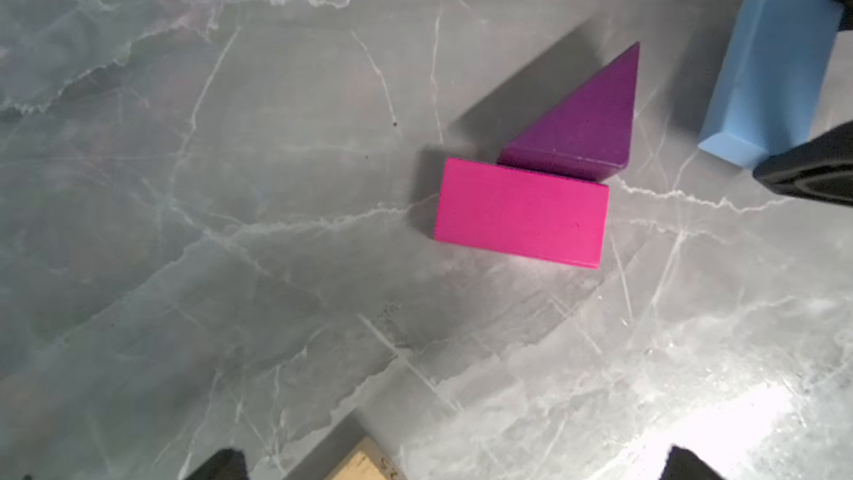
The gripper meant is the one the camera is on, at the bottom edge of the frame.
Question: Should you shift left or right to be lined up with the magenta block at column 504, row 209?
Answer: right

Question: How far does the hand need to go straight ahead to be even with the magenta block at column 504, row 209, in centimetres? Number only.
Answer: 8

